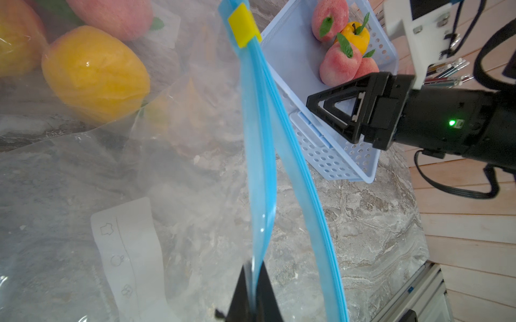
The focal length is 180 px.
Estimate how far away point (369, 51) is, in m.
0.414
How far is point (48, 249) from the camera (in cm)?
15.9
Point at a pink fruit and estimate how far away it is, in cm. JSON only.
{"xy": [330, 12], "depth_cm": 34.5}
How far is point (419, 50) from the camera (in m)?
0.170
